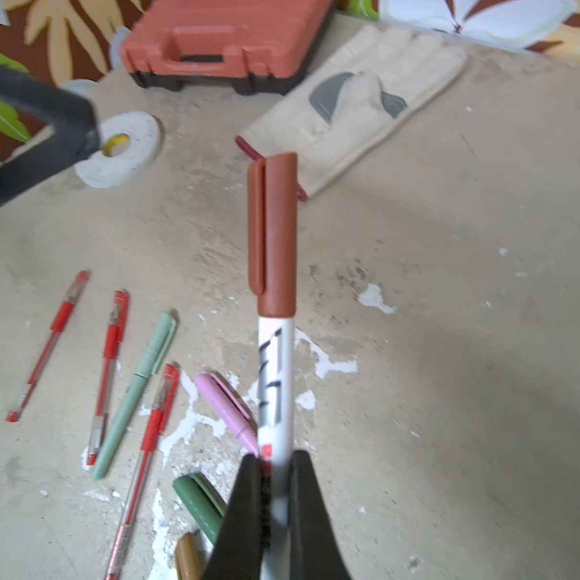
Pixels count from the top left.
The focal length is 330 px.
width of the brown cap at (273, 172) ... 0.013 metres
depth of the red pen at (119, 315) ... 0.323 metres
